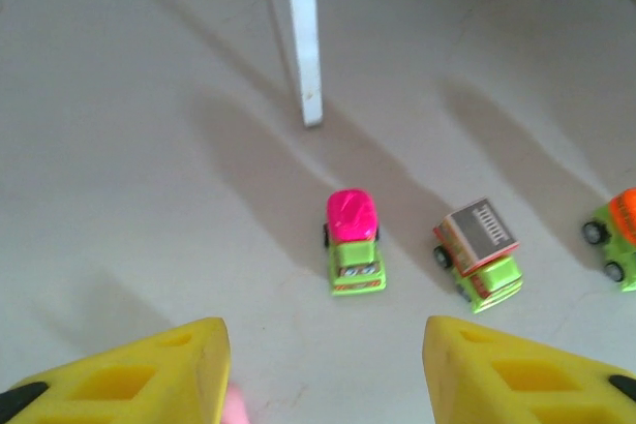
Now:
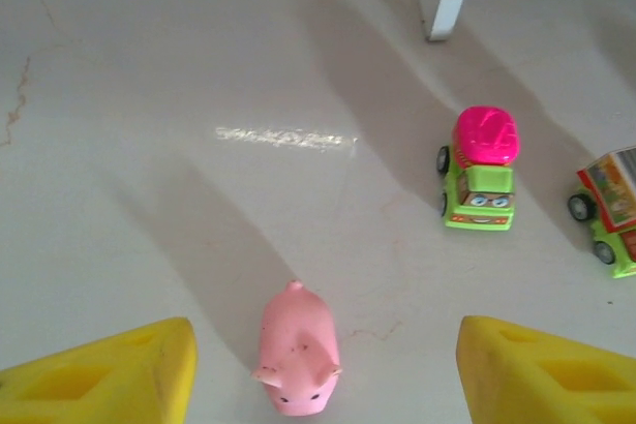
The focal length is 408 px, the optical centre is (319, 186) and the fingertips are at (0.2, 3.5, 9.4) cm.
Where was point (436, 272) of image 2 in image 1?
[331, 336]
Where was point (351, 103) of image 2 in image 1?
[244, 195]
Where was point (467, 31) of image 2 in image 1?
[338, 113]
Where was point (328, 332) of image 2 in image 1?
[239, 411]
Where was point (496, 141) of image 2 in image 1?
[355, 221]
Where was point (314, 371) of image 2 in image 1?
out of view
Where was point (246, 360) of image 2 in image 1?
out of view
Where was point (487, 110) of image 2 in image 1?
[348, 193]
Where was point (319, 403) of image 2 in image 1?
out of view
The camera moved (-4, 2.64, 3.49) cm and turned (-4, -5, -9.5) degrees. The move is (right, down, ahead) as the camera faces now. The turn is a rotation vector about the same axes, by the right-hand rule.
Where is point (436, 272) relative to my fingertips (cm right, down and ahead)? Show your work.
In image 1: (331, 336)
Lens distortion: small
Without the rotation = (331, 336) rotated by (4, 5, 9.5) degrees = (344, 308)
Parallax in x = 344 − 436 = -92 px
Pixels from centre = 344 − 319 = 25 px
Depth = (focal length × move right − pixels from centre × move ahead) / parallax = (408 × (-4) − 25 × 3.49) / (-92) = (-1632 − 87.25) / (-92) = -1719.25 / (-92) = 18.7 cm
Right of the camera = (x − centre x) × depth / focal length = (436 − 319) × 18.7 / 408 = 5.4 cm
Down from the camera = (y − centre y) × depth / focal length = (272 − 186) × 18.7 / 408 = 3.9 cm
From the fingertips = (right, down, depth) − fingertips = (5.4, 3.9, 18.7) − (0.2, 3.5, 9.4) = (5.2, 0.4, 9.3) cm
Between the fingers? no
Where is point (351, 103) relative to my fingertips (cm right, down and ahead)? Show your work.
In image 1: (244, 195)
Lens distortion: small
Without the rotation = (244, 195) rotated by (4, 5, 9.5) degrees = (282, 157)
Parallax in x = 282 − 351 = -69 px
Pixels from centre = 282 − 319 = -37 px
Depth = (focal length × move right − pixels from centre × move ahead) / parallax = (408 × (-4) − (-37) × 3.49) / (-69) = (-1632 − (-129.13)) / (-69) = -1502.87 / (-69) = 21.8 cm
Right of the camera = (x − centre x) × depth / focal length = (351 − 319) × 21.8 / 408 = 1.7 cm
Down from the camera = (y − centre y) × depth / focal length = (103 − 186) × 21.8 / 408 = -4.4 cm
From the fingertips = (right, down, depth) − fingertips = (1.7, -4.4, 21.8) − (0.2, 3.5, 9.4) = (1.5, -7.9, 12.4) cm
Between the fingers? no
